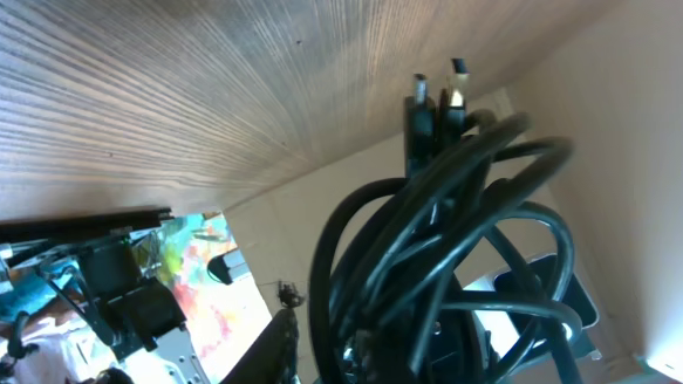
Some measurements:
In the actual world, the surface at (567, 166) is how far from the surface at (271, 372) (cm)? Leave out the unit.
91.5
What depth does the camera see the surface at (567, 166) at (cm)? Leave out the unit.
82.9
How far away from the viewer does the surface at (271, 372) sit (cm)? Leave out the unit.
6.8
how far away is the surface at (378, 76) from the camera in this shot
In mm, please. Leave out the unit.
379
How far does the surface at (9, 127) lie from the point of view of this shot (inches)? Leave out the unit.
7.2
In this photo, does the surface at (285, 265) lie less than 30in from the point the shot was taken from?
Nope.
